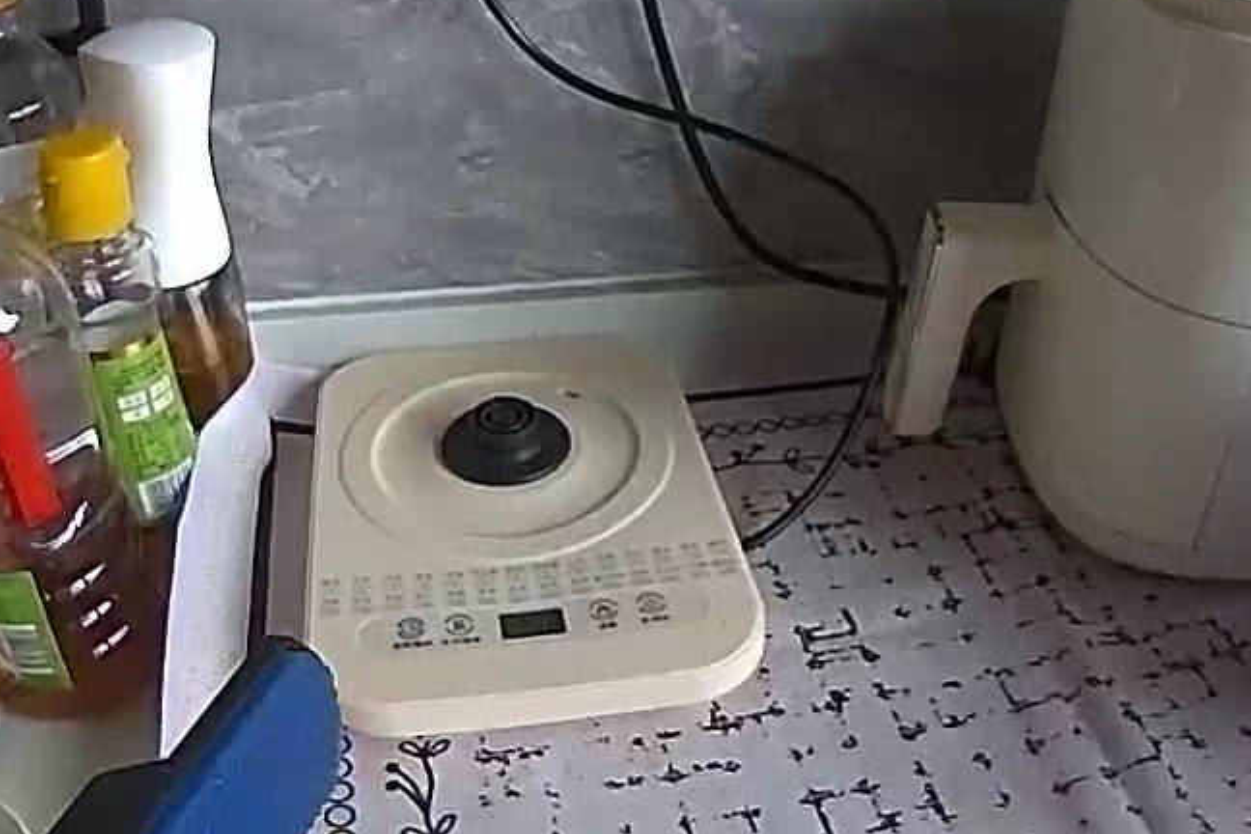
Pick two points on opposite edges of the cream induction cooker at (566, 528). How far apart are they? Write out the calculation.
Real size ≈ 17.0 cm
Opposite edges: (309, 554), (728, 513)
Size in pixels = sqrt((728 - 309)^2 + (554 - 513)^2) = 421 px
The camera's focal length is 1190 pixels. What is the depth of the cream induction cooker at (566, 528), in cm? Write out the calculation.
Distance from the camera = focal length * real size / size in pixels = 1190 * 17.0 / 421 = 48.1 cm
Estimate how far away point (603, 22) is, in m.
0.52
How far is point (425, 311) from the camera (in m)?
0.56
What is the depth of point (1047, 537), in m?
0.52
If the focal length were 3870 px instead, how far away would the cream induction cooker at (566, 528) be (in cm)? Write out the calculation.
Distance from the camera = focal length * real size / size in pixels = 3870 * 17.0 / 421 = 156.3 cm
